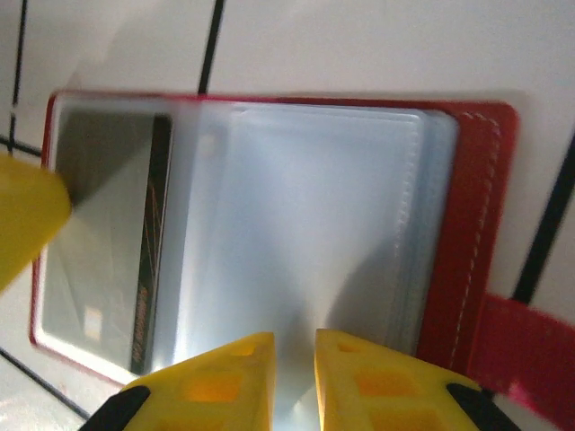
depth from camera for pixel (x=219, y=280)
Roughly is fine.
The depth is 4 in.

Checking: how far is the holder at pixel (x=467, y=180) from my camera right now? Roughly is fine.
Roughly 3 in.

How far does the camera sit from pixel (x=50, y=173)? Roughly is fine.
It's roughly 5 in from the lens.

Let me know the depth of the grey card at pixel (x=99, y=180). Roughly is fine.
Somewhere near 5 in.

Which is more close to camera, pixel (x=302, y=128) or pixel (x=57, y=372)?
Looks like pixel (x=302, y=128).

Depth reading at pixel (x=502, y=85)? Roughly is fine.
Estimated at 3 in.

